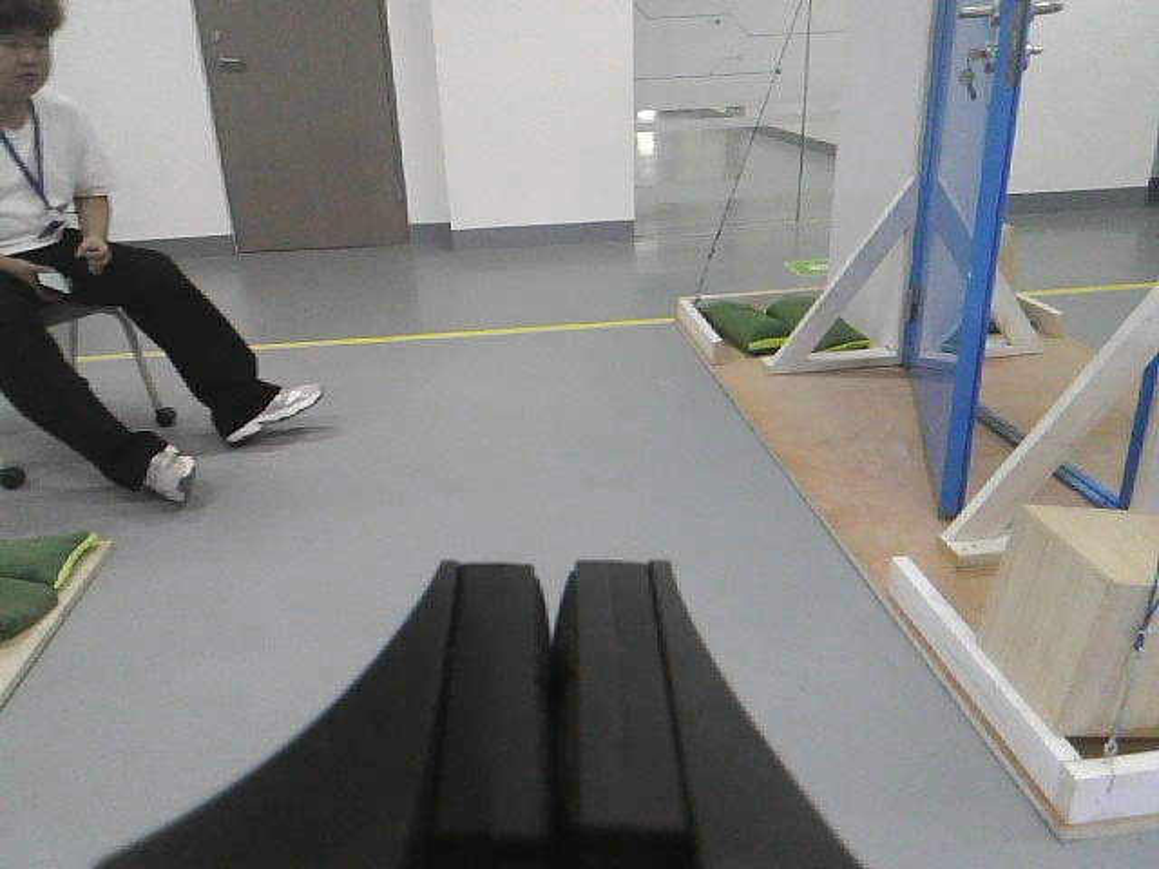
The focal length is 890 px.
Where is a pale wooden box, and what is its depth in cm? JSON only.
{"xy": [1076, 571], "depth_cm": 119.3}
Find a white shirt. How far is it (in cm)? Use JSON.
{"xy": [78, 171], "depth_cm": 210.4}
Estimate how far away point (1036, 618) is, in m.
1.26
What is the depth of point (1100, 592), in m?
1.15
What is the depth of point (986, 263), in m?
1.68
